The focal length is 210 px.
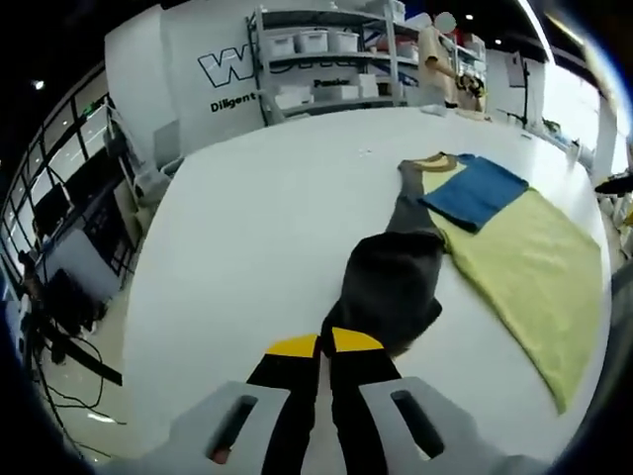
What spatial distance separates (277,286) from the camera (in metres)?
0.19

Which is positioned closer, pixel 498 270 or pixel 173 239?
pixel 498 270

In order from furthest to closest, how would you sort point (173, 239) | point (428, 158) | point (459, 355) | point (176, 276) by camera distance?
point (428, 158), point (173, 239), point (176, 276), point (459, 355)

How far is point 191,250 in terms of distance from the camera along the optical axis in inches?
9.63

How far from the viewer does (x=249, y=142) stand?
2.075ft

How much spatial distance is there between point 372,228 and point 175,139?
1888mm

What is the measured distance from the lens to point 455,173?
1.018ft

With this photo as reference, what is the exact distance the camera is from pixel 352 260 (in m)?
0.16

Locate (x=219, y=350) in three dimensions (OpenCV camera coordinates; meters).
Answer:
(-0.087, 0.096, 0.144)

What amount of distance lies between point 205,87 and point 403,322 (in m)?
2.60

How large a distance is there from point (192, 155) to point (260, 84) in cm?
178.5

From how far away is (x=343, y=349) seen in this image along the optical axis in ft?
0.27

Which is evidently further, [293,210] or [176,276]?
[293,210]

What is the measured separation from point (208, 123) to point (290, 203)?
2.32m

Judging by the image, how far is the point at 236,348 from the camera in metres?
0.15

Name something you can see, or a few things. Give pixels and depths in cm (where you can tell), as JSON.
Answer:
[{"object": "dark sleeve", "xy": [391, 282], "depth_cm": 14.4}, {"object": "pale floor", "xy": [69, 376]}, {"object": "garment", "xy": [524, 262]}]

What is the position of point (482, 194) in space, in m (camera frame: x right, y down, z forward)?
(0.252, -0.068, 0.253)

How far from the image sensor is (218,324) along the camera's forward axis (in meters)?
0.16
